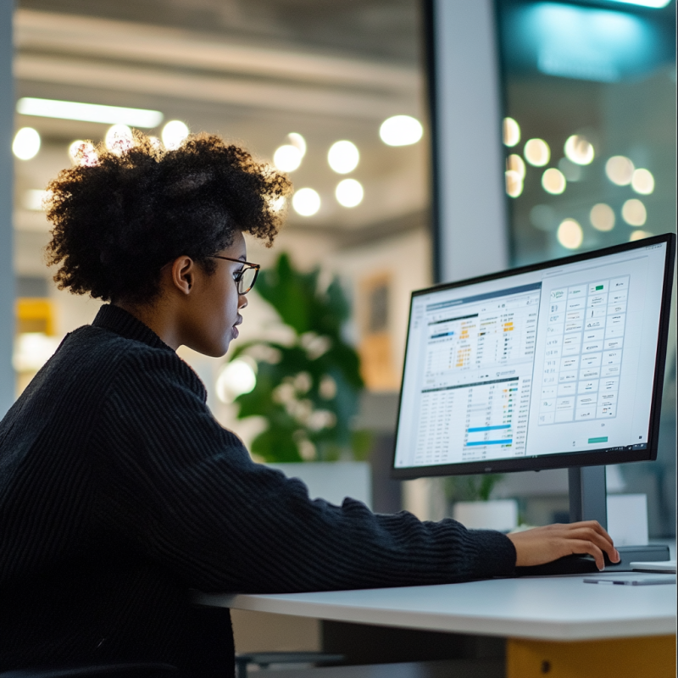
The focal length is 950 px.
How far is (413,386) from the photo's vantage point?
177 centimetres

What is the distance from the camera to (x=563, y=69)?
3.24 m

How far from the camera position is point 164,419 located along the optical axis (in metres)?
1.15

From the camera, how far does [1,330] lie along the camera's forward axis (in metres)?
2.48

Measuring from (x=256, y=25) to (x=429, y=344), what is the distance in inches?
90.2

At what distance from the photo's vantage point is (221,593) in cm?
118

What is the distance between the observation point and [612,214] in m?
3.08

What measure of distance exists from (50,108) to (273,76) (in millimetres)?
1136

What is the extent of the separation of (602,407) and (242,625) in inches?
28.6

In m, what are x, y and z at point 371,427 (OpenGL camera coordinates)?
(0.13, -0.36, -3.81)

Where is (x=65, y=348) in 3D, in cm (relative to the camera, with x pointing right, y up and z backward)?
(-37, -1, -129)

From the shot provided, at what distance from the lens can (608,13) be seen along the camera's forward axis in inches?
128

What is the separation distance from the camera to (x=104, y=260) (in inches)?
55.4

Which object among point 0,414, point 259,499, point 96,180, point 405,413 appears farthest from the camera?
point 0,414

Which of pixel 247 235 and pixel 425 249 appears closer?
pixel 247 235

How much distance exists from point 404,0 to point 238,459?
277cm

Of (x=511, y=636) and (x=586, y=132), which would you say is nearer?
(x=511, y=636)

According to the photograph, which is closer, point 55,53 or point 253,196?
point 253,196

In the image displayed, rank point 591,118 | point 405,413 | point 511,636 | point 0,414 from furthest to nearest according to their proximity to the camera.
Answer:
point 591,118 > point 0,414 > point 405,413 > point 511,636

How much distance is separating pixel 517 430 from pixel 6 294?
59.8 inches

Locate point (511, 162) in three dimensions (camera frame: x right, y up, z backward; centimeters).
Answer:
(58, 60, -322)

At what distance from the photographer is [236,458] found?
1.15 m

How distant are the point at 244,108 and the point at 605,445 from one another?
3.21 meters
